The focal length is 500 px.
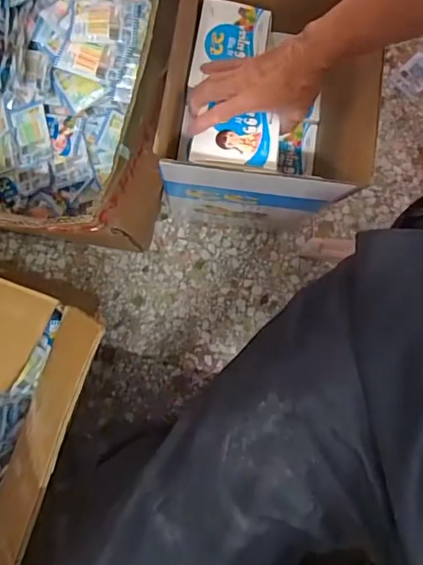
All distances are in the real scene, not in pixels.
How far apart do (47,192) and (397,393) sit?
0.633 m

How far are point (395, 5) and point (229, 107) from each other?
0.206m

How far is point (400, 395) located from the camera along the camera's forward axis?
1.257 feet

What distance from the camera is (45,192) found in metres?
0.811

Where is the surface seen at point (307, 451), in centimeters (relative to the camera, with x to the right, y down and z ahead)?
(6.9, 11.3, 39.1)

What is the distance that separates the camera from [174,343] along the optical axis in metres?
0.957

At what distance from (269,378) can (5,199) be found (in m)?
0.613

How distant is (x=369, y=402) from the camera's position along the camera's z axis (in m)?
0.390

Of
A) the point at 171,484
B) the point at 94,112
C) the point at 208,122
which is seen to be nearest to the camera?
the point at 171,484

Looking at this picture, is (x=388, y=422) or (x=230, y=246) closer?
(x=388, y=422)

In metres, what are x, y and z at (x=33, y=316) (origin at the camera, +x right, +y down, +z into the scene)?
(-0.233, 0.036, 0.676)

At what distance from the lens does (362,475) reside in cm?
39.9

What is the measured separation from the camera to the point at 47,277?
3.110 feet

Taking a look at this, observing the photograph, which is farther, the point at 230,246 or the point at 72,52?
the point at 230,246

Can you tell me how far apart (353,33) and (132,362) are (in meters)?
0.699

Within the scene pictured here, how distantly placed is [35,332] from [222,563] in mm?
378

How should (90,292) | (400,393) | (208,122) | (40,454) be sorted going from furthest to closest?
(90,292) > (40,454) > (208,122) > (400,393)

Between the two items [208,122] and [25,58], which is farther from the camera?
[25,58]

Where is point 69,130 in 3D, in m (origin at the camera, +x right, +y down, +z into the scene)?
(-0.228, -0.247, 0.760)

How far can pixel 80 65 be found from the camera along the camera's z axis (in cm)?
67.4

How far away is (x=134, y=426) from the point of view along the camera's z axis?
93.9 centimetres

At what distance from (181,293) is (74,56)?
18.37 inches

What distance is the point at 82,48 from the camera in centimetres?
66.6
